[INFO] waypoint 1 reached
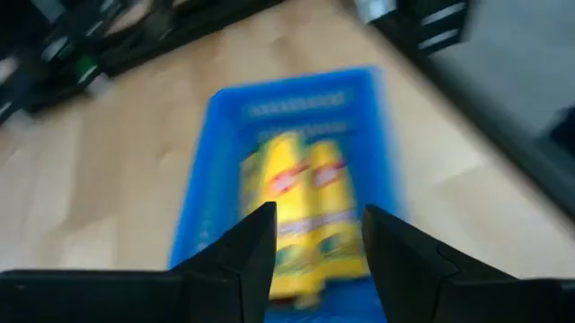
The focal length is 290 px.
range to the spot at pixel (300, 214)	170mm.
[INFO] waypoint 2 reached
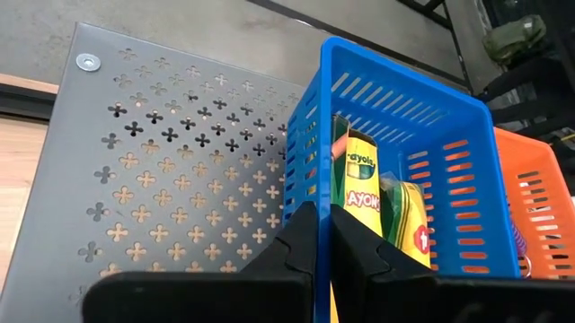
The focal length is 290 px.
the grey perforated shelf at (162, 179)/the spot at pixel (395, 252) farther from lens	The grey perforated shelf at (162, 179).
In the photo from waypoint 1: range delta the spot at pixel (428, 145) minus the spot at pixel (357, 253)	47mm.
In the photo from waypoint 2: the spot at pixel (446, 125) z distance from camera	190mm.
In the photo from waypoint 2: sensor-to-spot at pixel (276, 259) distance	64mm.
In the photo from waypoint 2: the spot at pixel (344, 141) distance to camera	147mm.
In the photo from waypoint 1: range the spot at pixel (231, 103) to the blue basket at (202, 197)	78mm.
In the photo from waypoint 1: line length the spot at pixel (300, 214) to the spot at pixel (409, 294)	102mm.
